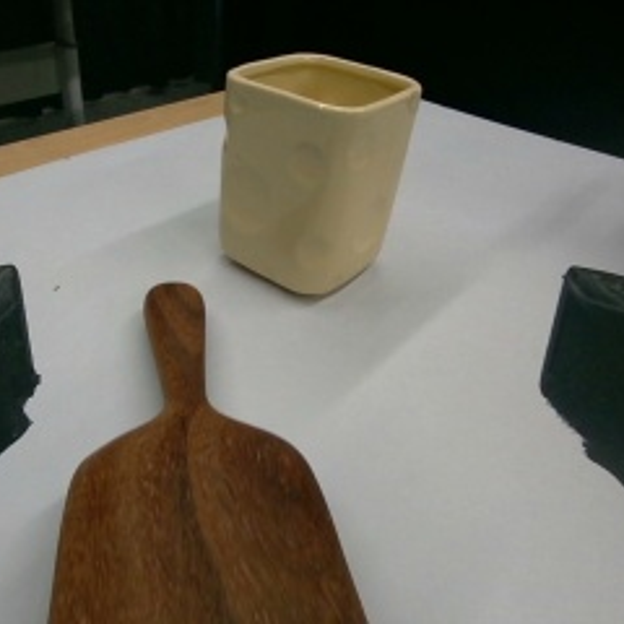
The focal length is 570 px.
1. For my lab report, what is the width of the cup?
9.7 centimeters
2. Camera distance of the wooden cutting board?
15.6 centimeters
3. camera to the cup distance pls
26.8 centimeters
